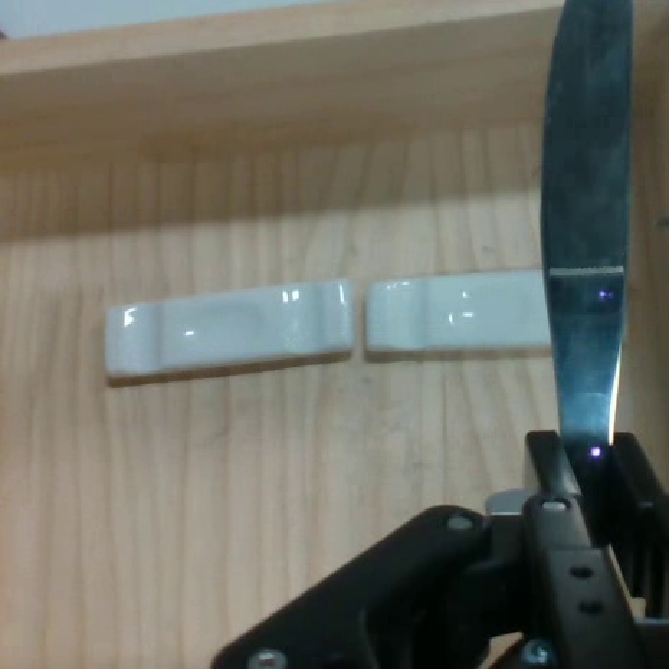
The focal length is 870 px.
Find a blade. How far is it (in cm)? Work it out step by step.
Location: (586, 196)
Opposite edges: (542, 240), (629, 241)
Apparent size = √((629 - 542)² + (241 - 240)²) = 87 px
Physical size ≈ 1.7 cm
Distance from the camera = focal length · physical size / apparent size = 870 · 1.7 / 87 = 17.0 cm
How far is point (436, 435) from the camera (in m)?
0.377
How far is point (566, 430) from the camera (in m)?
0.180
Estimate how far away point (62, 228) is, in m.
0.424
